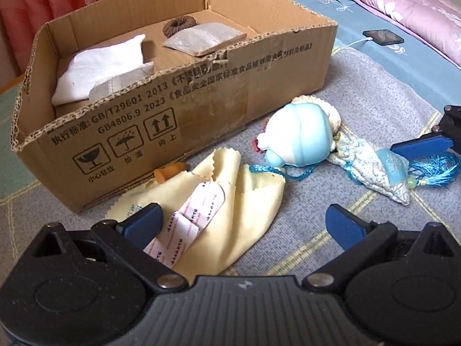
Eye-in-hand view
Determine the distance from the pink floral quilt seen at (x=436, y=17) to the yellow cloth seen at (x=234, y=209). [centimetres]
Best guess: 95.9 centimetres.
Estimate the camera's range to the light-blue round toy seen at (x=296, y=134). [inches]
Roughly 6.6 inches from the viewpoint.
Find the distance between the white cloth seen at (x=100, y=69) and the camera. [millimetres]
Around 235 millimetres.
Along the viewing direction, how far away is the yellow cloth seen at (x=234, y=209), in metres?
0.163 metres from the camera.
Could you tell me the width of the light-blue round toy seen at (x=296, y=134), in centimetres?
I'd estimate 5.5 centimetres.
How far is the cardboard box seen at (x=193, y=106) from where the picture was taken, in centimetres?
Roughly 16.2 centimetres.
